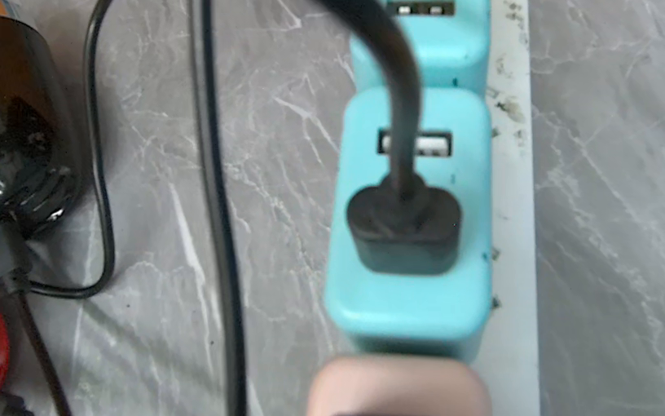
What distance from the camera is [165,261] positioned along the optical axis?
16.8 cm

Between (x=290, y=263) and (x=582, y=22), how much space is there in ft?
0.395

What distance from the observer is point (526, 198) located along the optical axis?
0.149 meters

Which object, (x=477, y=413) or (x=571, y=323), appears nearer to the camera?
(x=477, y=413)

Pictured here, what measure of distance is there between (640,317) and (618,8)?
0.097m

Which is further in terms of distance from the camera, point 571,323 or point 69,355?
point 69,355

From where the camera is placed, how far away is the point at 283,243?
164mm

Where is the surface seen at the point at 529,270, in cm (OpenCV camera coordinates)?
(5.4, 1.6, 14.5)

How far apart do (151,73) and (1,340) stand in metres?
0.087

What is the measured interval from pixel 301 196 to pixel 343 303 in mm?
88

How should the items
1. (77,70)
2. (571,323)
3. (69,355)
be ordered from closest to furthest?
1. (571,323)
2. (69,355)
3. (77,70)

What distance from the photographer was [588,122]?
16.0 centimetres

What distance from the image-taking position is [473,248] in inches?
3.14

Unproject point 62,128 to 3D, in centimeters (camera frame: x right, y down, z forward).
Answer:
(-7.6, -2.2, 16.7)

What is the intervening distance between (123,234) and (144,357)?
0.036 metres

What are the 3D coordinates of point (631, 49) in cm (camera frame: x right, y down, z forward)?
(9.8, -4.8, 16.6)

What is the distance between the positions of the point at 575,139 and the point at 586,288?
0.141 feet

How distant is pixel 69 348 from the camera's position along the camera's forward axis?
6.47 inches

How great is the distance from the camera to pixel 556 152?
0.159 m

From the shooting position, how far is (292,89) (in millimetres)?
182

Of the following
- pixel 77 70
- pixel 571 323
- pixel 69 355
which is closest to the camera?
pixel 571 323

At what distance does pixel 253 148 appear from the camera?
0.176 m
